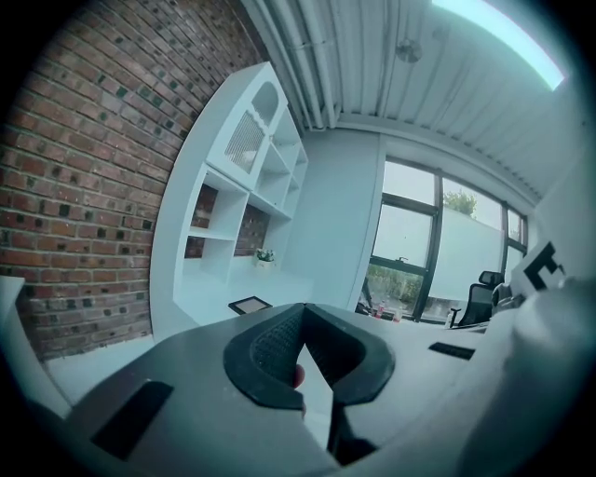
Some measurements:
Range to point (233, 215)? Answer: Roughly 67.0 cm.
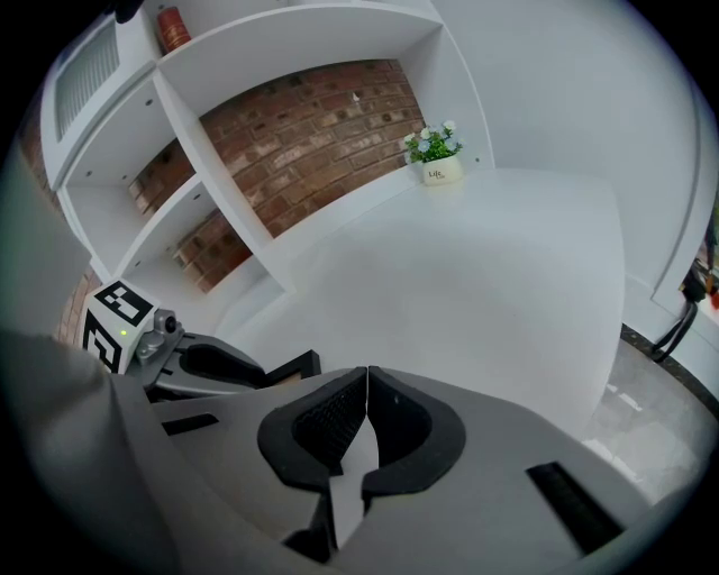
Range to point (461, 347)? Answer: Roughly 12.0 cm.
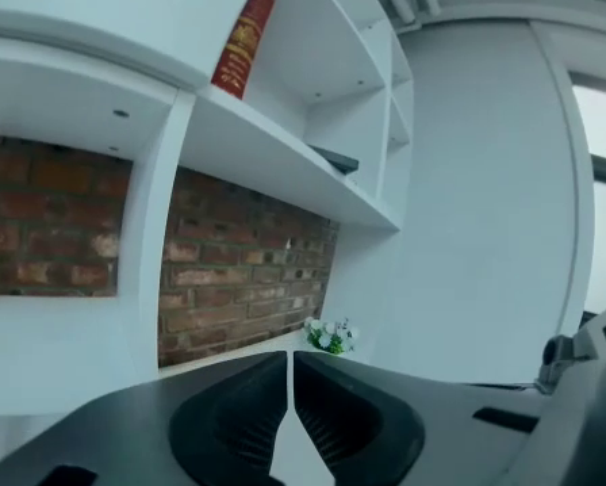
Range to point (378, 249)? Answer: Roughly 71.3 cm.
